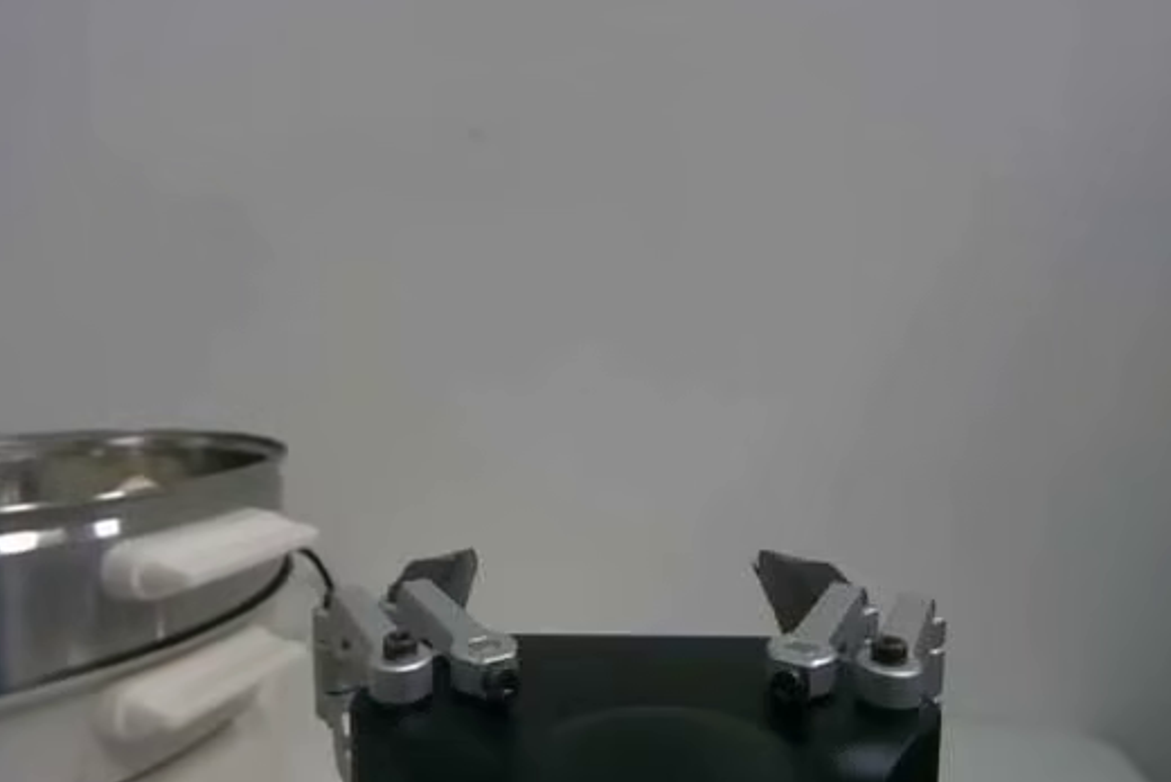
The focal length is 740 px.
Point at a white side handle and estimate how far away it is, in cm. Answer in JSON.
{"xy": [206, 551], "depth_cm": 31.7}
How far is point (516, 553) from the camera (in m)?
0.635
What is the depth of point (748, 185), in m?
0.561
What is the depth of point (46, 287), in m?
0.779
